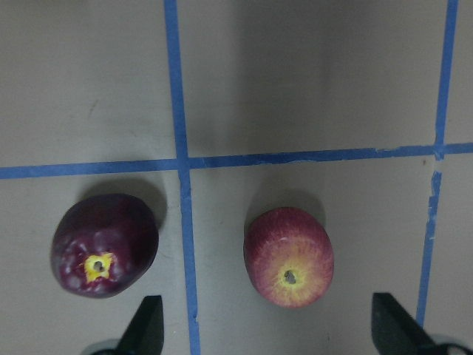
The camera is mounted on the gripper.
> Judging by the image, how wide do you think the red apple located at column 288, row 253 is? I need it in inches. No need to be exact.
Roughly 3 inches.
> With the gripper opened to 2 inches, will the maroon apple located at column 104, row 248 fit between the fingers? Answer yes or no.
no
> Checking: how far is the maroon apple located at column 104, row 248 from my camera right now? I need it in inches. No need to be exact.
About 9 inches from the camera.
